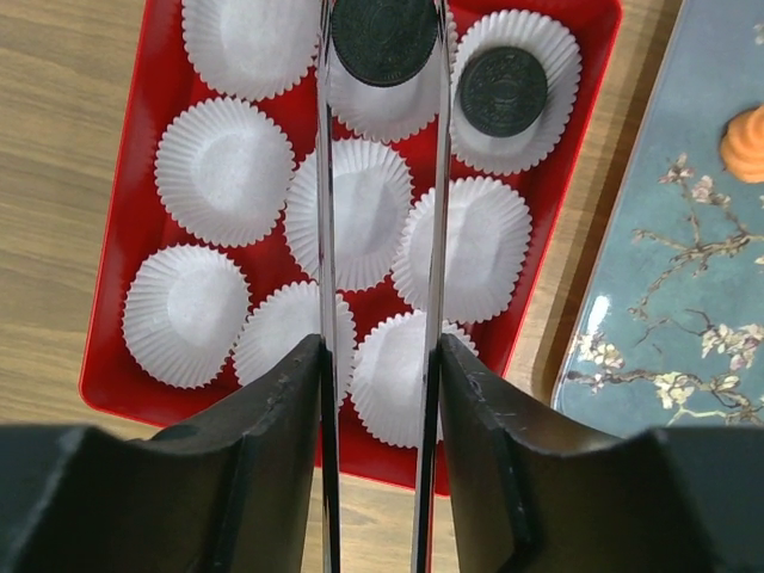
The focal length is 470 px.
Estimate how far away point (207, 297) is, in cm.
26.7
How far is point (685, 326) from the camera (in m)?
0.28
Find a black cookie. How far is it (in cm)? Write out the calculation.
Pixel: (503, 88)
Edge pixels: (463, 111), (544, 71)
Size in the image = sqrt((544 - 463)^2 + (111 - 71)^2) = 90 px
True size ≈ 4.7 cm
Distance from the camera = focal length * true size / size in the image = 470 * 4.7 / 90 = 24.5 cm
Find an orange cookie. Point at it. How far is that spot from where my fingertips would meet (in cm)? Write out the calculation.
Where the fingertips would meet: at (380, 345), depth ≈ 14.9 cm
Orange cookie: at (741, 149), depth ≈ 25.3 cm
Forward = object depth - fingertip depth = 25.3 - 14.9 = 10.4 cm
Right of the fingertips ≈ 19.7 cm
Down from the fingertips ≈ -9.5 cm
Total distance = sqrt(forward^2 + right^2 + down^2) = sqrt(10.4^2 + 19.7^2 + (-9.5)^2) = 24.2 cm
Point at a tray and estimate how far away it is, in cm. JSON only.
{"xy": [115, 387], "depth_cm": 24.0}
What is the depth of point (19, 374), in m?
0.29
